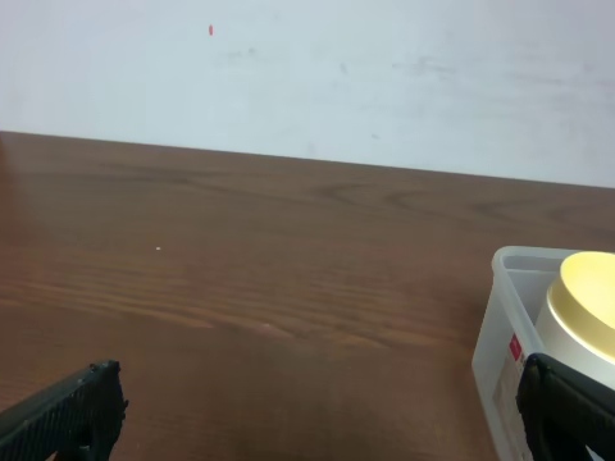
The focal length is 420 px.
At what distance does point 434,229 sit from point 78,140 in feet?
1.769

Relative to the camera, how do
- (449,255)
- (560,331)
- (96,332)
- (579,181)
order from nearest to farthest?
(560,331) < (96,332) < (449,255) < (579,181)

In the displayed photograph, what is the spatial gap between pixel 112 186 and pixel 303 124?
10.46 inches

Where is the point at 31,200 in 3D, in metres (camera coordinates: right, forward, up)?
(-0.318, 0.480, 0.035)

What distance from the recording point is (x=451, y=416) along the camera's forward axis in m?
0.274

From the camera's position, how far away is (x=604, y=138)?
55.8 cm

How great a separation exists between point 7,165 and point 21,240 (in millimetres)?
201

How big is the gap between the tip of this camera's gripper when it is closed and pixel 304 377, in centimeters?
21.2

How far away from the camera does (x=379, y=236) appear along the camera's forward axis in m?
0.457

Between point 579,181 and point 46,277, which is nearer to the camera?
point 46,277

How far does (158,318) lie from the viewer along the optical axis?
0.337 m

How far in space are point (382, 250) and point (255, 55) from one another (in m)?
0.315

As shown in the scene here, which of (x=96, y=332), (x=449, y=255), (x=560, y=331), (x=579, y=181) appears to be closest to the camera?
(x=560, y=331)

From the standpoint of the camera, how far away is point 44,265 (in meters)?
0.384

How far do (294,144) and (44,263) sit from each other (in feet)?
1.160

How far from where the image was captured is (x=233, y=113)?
597 millimetres

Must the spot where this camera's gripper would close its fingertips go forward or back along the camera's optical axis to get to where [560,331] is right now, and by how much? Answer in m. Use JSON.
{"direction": "forward", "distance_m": 0.127}

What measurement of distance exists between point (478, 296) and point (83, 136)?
1.977 ft

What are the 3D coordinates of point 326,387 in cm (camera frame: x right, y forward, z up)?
(1.3, 28.9, -10.9)

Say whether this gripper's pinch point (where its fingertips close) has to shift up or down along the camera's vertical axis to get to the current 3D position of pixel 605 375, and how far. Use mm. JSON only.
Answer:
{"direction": "down", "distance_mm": 41}

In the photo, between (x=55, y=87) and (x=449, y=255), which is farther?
(x=55, y=87)

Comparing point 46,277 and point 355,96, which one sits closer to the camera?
point 46,277

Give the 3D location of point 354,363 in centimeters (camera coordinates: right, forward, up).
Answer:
(3.5, 30.9, -9.9)

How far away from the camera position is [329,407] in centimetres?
27.6

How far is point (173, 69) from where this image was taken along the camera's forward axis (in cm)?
57.4

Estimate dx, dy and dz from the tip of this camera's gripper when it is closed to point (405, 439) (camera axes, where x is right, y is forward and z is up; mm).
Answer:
(61, 164, -98)

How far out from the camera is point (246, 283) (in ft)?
1.239
